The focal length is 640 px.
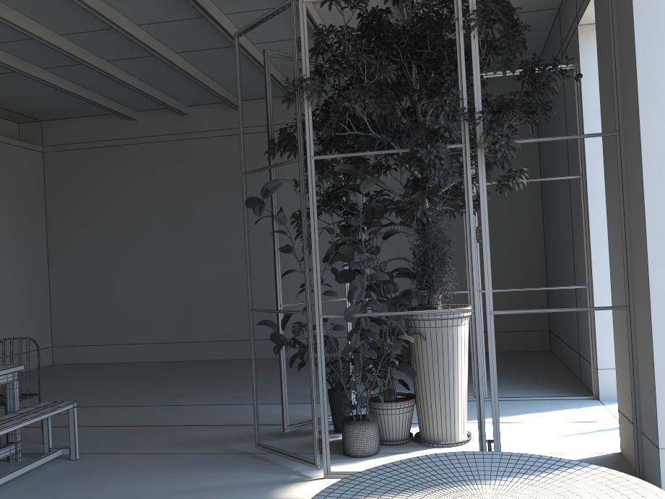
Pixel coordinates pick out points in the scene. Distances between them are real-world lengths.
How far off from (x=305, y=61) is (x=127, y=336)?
7935 mm

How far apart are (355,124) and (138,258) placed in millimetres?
6921

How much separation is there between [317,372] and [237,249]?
288 centimetres

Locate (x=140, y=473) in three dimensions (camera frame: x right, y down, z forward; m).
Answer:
(-1.45, 1.69, 4.85)

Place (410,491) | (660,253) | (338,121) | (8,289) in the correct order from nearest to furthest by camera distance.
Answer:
(410,491) < (660,253) < (338,121) < (8,289)

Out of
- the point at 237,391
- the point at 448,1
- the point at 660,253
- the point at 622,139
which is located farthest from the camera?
the point at 237,391

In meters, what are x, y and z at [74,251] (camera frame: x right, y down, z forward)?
(-4.53, 0.04, 11.37)

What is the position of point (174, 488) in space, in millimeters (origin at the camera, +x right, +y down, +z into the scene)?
(-1097, 1660, 4455)

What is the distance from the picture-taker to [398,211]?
4616 mm

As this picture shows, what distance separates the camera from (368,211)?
533cm

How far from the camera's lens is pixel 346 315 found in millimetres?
4421

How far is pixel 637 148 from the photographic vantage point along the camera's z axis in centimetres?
382

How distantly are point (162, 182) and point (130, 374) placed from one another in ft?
10.9

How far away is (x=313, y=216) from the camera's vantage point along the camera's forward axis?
451cm

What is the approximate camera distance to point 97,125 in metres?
11.3

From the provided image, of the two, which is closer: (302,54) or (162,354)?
(302,54)

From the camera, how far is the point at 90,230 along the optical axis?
37.1 ft

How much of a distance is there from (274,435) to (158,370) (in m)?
4.88

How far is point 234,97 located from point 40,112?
3368 millimetres

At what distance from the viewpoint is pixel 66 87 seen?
9191mm

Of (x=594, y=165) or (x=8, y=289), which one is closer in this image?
(x=594, y=165)

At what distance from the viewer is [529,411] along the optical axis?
19.8 feet

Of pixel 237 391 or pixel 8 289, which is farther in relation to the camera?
pixel 8 289
